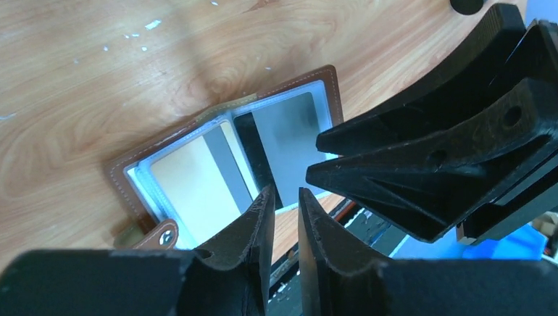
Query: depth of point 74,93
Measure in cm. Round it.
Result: Maybe 15 cm.
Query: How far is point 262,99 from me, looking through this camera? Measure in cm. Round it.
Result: Maybe 21 cm.
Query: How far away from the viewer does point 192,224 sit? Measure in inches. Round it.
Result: Maybe 8 in.
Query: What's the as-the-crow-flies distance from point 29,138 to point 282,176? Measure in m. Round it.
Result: Best guess: 0.15 m.
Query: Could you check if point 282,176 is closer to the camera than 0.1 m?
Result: no
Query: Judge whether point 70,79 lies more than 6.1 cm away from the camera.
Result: yes
